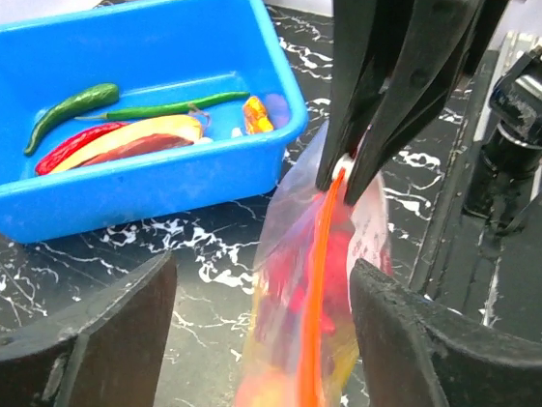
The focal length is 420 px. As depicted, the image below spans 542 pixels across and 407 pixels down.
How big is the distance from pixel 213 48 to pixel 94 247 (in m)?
0.336

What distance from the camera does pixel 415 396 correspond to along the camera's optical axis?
84mm

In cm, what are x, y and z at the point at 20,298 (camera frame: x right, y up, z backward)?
(-27.7, -10.5, -45.3)

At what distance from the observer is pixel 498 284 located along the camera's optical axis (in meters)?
0.440

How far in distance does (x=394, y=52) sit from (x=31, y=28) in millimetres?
534

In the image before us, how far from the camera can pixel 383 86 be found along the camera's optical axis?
0.722 ft

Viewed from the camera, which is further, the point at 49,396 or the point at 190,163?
the point at 190,163

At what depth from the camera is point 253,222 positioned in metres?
0.499

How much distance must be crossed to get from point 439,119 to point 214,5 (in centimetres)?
34.9

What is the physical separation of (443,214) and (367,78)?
0.340 meters

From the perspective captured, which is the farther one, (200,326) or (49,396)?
(200,326)

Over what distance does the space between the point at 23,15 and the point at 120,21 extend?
0.263 meters

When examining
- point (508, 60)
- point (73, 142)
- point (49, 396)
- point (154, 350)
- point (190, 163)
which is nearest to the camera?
point (49, 396)

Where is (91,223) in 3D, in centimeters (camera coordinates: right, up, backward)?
(-20.8, -2.4, -47.8)

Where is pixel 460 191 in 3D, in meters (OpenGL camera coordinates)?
(0.232, 0.014, -0.514)

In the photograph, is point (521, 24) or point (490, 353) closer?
point (490, 353)

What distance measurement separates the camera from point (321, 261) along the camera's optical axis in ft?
0.675

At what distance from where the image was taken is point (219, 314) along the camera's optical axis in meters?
0.434

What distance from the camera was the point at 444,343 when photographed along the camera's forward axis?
0.243 ft

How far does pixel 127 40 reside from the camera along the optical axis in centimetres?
58.7

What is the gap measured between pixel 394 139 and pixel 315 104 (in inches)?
16.35

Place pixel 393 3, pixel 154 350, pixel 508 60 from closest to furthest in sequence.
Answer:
1. pixel 154 350
2. pixel 393 3
3. pixel 508 60

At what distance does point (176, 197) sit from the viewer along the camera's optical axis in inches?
18.62
